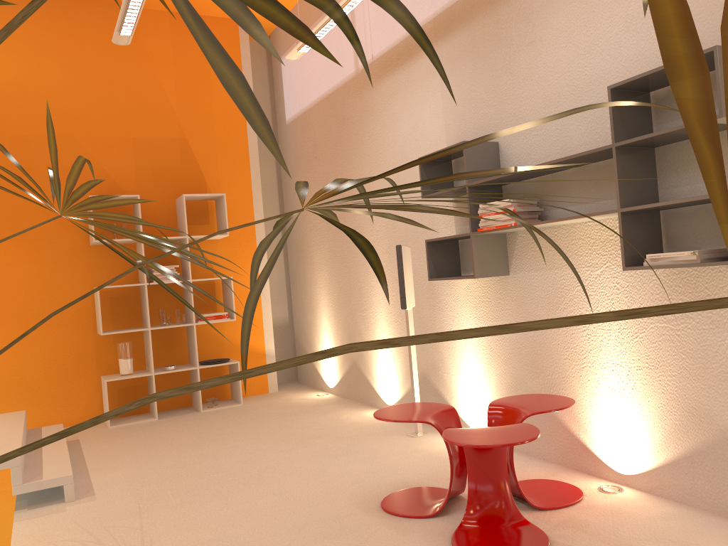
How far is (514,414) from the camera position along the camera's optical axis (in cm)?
295

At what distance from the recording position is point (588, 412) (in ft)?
10.7

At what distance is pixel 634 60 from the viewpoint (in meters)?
2.85

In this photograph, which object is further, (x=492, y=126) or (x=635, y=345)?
(x=492, y=126)

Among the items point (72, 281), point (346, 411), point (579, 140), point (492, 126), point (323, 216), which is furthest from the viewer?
point (72, 281)

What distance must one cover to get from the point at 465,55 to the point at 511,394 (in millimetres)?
2100

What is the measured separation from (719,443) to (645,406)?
0.36 metres

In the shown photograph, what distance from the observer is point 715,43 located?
8.25ft

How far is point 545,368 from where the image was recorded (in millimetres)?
3501

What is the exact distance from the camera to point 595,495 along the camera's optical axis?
2976 mm

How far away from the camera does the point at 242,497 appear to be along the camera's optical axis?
337cm

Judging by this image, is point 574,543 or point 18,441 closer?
point 574,543

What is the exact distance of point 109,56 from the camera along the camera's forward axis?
588 centimetres

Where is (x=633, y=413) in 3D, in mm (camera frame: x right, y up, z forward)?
(1282, -667, 2996)

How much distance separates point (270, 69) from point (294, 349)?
10.4ft

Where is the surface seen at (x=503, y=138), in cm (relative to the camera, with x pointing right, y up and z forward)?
(81, 78, 367)

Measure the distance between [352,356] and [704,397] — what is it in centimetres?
338

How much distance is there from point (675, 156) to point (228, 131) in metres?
4.66

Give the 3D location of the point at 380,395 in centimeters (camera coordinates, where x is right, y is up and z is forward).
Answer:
(14, -102, 525)

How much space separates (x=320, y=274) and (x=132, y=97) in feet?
8.01

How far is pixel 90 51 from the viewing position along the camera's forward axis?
5.81 meters

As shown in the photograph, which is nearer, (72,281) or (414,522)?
(414,522)

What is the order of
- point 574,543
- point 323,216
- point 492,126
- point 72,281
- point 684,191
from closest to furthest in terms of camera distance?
point 323,216 < point 574,543 < point 684,191 < point 492,126 < point 72,281
